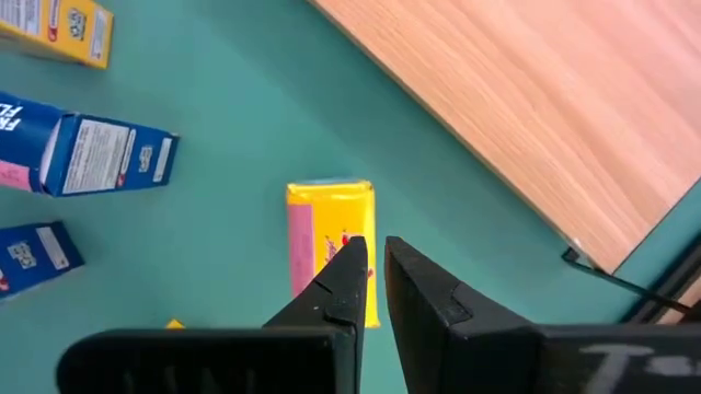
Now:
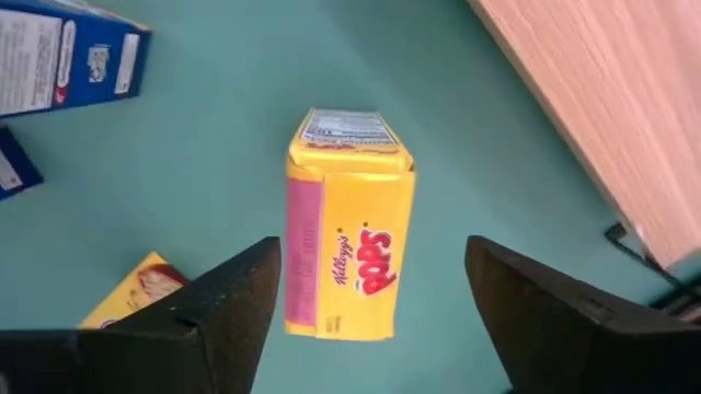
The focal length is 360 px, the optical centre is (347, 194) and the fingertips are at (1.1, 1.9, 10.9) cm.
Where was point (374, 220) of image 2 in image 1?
[350, 227]
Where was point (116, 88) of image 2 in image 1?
[154, 177]
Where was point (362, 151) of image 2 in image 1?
[336, 184]
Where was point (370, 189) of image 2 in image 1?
[344, 205]
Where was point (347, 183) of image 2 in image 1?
[328, 202]
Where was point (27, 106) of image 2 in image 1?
[102, 186]
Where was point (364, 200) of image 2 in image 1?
[341, 213]
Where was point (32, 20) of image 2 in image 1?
[114, 128]
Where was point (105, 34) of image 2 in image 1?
[151, 138]
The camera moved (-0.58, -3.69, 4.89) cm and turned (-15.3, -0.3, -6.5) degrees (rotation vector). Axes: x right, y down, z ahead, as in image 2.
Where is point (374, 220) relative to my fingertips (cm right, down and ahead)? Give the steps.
Same point in image 1: (350, 227)
Lens distortion: small
Without the rotation = (350, 227) rotated by (15.3, 0.3, 6.5) degrees = (354, 131)
Disparity in y = 131 - 220 = -89 px
Pixels from centre = 131 - 194 = -63 px
Depth = (focal length * move down - pixels from centre * move ahead) / disparity = (360 * (-3.69) - (-63) * 4.89) / (-89) = (-1328.4 - (-308.07)) / (-89) = -1020.33 / (-89) = 11.5 cm
Right of the camera = (x - centre x) * depth / focal length = (374 - 347) * 11.5 / 360 = 0.9 cm
Down from the camera = (y - centre y) * depth / focal length = (220 - 194) * 11.5 / 360 = 0.8 cm
Offset = (right, down, depth) - fingertips = (0.9, 0.8, 11.5) - (1.1, 1.9, 10.9) = (-0.2, -1.1, 0.6) cm
Would the fingertips close on that exact spot? maybe
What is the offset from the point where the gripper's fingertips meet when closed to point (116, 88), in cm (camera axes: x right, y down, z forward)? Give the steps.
Same point in image 1: (154, 177)
Lens distortion: small
Without the rotation = (154, 177) rotated by (15.3, 0.3, 6.5) degrees = (154, 54)
Disparity in x = 154 - 116 = 38 px
Pixels from centre = 154 - 347 = -193 px
Depth = (focal length * move right - pixels from centre * move ahead) / disparity = (360 * (-0.58) - (-193) * 4.89) / 38 = (-208.8 - (-943.77)) / 38 = 734.97 / 38 = 19.3 cm
Right of the camera: about -12.6 cm
Down from the camera: about -5.8 cm
Offset = (right, down, depth) - fingertips = (-12.6, -5.8, 19.3) - (1.1, 1.9, 10.9) = (-13.7, -7.7, 8.4) cm
Would the fingertips close on that exact spot? no
